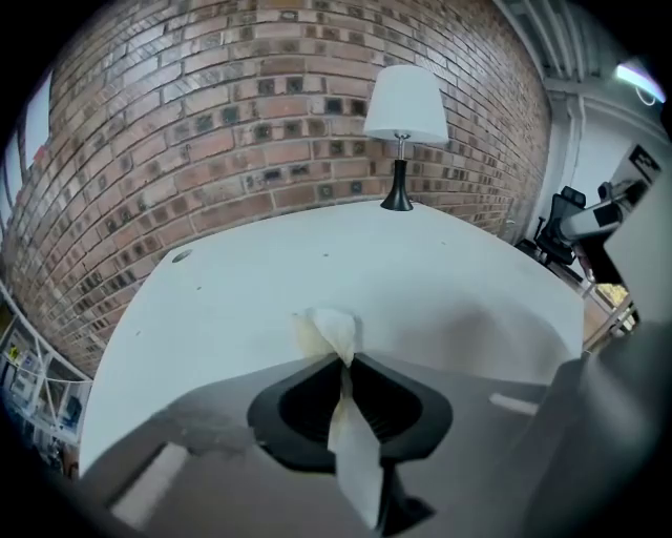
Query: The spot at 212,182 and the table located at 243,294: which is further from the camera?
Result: spot at 212,182
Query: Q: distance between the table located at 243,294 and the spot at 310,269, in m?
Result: 0.094
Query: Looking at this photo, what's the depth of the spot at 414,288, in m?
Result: 0.177
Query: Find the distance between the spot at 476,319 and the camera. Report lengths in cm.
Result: 13.4
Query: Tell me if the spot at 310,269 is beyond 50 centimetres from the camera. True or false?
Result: False.
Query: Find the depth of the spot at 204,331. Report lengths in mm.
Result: 138
